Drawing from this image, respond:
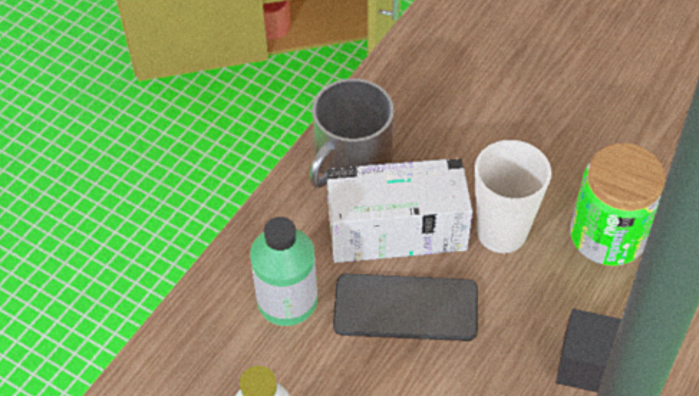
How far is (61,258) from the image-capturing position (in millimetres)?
2150

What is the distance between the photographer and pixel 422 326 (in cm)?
115.1

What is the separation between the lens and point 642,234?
1.156 metres

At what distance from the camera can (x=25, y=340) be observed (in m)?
2.053

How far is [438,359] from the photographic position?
3.735ft

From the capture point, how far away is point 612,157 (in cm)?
113.9

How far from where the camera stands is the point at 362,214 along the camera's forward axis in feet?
3.776

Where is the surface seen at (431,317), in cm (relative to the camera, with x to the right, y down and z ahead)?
(8.2, 12.1, 115.6)

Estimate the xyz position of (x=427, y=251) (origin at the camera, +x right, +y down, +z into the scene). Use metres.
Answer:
(0.081, 0.056, 1.206)

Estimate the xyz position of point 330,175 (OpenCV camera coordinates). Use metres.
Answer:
(-0.019, -0.023, 1.179)

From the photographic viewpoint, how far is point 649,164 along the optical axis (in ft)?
3.718

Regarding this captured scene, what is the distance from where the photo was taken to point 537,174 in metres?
1.163

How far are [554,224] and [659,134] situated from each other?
0.597ft

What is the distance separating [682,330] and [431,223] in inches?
18.06
